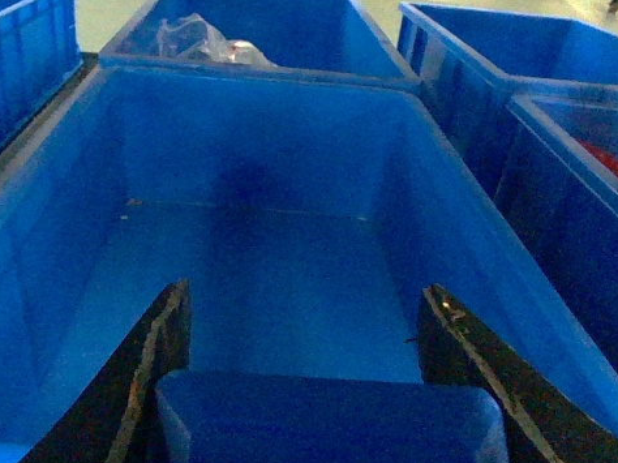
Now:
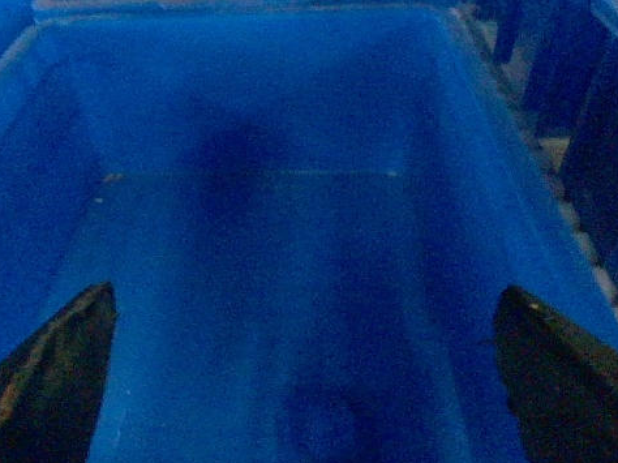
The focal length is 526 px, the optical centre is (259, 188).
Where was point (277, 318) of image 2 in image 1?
[277, 312]
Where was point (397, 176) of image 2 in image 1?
[366, 221]
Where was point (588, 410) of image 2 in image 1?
on the gripper
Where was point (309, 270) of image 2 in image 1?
[301, 280]
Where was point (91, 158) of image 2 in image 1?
[122, 182]
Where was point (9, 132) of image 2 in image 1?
[88, 142]
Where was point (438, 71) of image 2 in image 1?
[406, 135]
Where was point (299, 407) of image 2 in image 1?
[299, 373]
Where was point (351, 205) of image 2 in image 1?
[331, 237]
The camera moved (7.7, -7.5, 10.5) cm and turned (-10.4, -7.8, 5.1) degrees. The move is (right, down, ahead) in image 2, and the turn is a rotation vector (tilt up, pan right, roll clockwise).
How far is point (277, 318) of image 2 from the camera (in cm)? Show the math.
In image 1: (277, 312)
Lens distortion: small
Without the rotation = (277, 312) rotated by (10.4, 7.8, -5.1) degrees = (355, 210)
Disparity in y = 210 - 318 = -108 px
Pixels from centre = 210 - 188 = 22 px
Depth = (focal length * move down - pixels from centre * move ahead) / disparity = (526 * (-7.5) - 22 * 10.5) / (-108) = (-3945 - 231) / (-108) = -4176 / (-108) = 38.7 cm
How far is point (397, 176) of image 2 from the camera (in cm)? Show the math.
In image 1: (366, 221)
Lens distortion: small
Without the rotation = (366, 221) rotated by (10.4, 7.8, -5.1) degrees = (443, 111)
Disparity in y = 111 - 176 = -65 px
Pixels from centre = 111 - 188 = -77 px
Depth = (focal length * move down - pixels from centre * move ahead) / disparity = (526 * (-7.5) - (-77) * 10.5) / (-65) = (-3945 - (-808.5)) / (-65) = -3136.5 / (-65) = 48.3 cm
